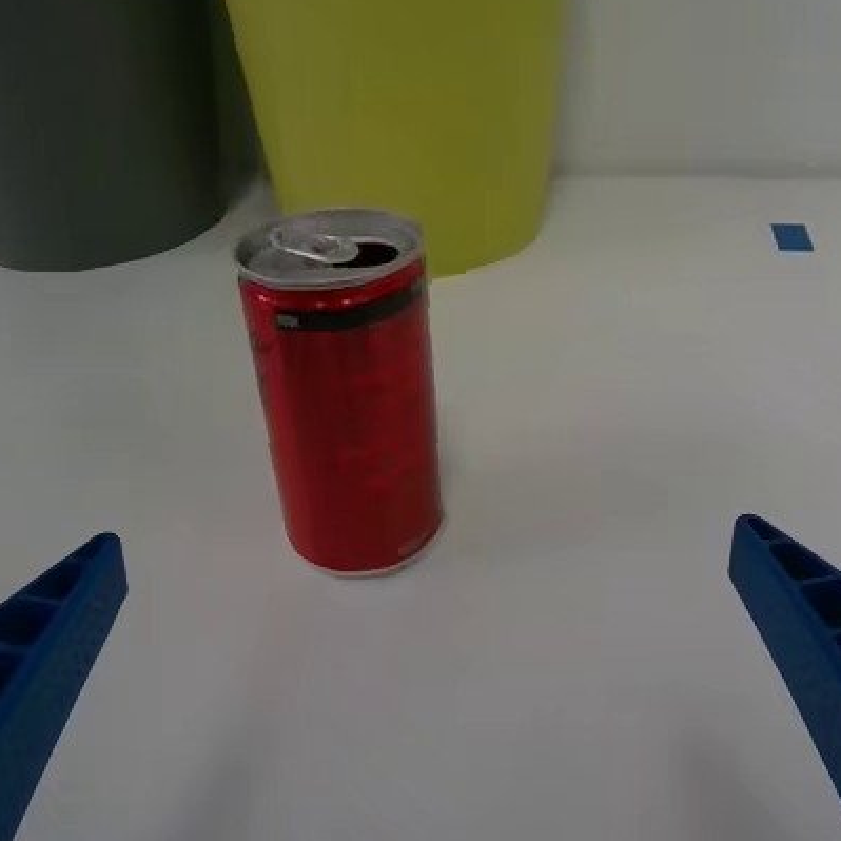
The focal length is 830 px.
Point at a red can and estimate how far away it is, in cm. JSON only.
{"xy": [338, 329], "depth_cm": 21.1}
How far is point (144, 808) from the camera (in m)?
0.194
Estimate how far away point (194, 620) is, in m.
0.245
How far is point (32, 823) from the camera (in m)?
0.192
